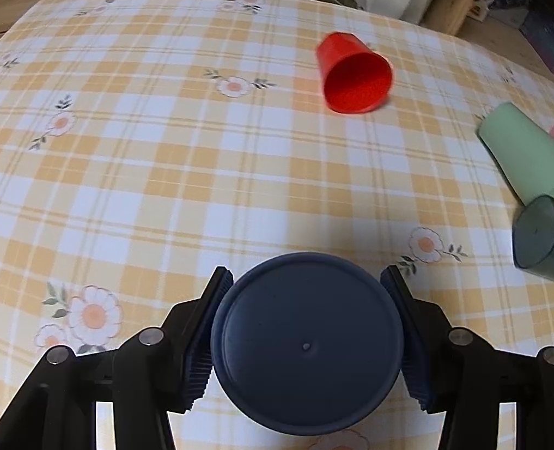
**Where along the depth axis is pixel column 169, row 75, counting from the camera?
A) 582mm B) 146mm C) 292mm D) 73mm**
C

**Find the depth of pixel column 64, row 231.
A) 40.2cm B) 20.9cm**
B

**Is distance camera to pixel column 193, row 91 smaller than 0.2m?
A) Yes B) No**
B

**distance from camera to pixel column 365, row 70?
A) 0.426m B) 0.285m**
B

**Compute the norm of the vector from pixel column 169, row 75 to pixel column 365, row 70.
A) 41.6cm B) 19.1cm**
B

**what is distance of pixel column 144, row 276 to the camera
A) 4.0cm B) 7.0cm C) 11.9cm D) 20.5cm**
D

